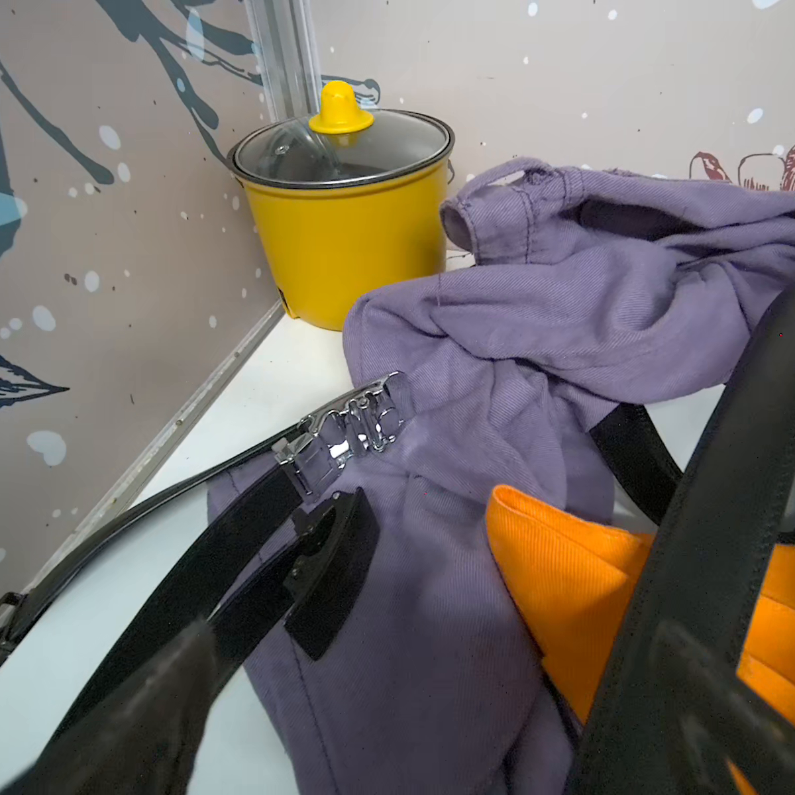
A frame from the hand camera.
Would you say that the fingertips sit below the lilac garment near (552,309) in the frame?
yes

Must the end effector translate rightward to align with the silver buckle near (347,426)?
no

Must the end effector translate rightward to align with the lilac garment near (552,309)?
yes

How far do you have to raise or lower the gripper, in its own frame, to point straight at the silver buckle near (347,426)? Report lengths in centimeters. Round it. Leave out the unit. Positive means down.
4

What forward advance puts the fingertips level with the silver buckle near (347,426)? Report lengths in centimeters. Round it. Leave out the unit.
15

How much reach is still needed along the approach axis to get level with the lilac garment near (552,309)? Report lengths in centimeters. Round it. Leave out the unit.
18

